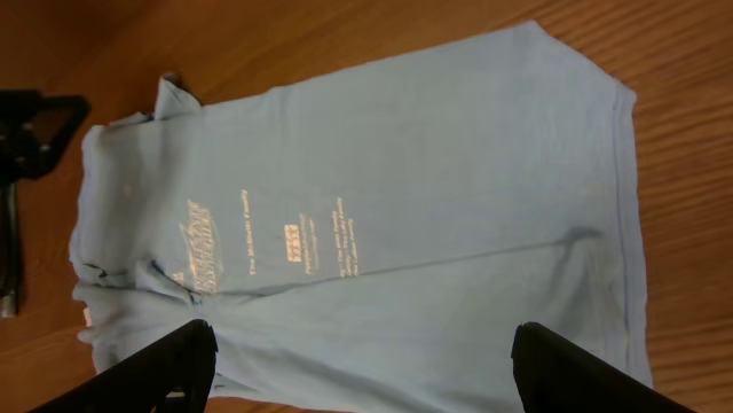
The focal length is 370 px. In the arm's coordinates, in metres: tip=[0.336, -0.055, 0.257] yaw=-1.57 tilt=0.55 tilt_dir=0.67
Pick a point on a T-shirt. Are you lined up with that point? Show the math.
T-shirt: pixel (380, 211)
Going straight down, the gripper lands at: (465, 241)
Gap right in the picture ~ -0.083 m
Gap up in the picture ~ 0.026 m
Picture right, in the arm's axes = (cos(yaw), sin(yaw)) = (cos(-1.57), sin(-1.57)) = (0.001, -1.000)
Picture up, in the arm's axes = (-sin(yaw), cos(yaw)) = (1.000, 0.001)
Move = gap right * picture right + gap up * picture up = -0.083 * (0.001, -1.000) + 0.026 * (1.000, 0.001) = (0.026, 0.083) m
New position = tip + move = (0.336, -0.055) + (0.026, 0.083) = (0.362, 0.028) m
Length of the move = sqrt(0.026**2 + 0.083**2) = 0.087 m
Lined up (within 0.02 m)? 0.087 >= 0.02, so no
